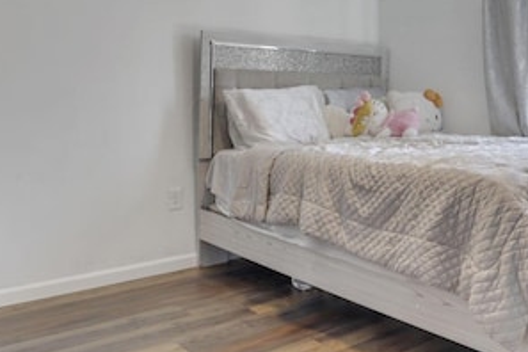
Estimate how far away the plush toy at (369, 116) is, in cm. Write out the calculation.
Endpoints: (364, 91), (364, 135)
Actual size: about 29.8 cm
Size in the image = 135 - 91 = 44 px
Focal length: about 550 px
Depth = focal length * actual size / size in the image = 550 * 29.8 / 44 = 372.5 cm
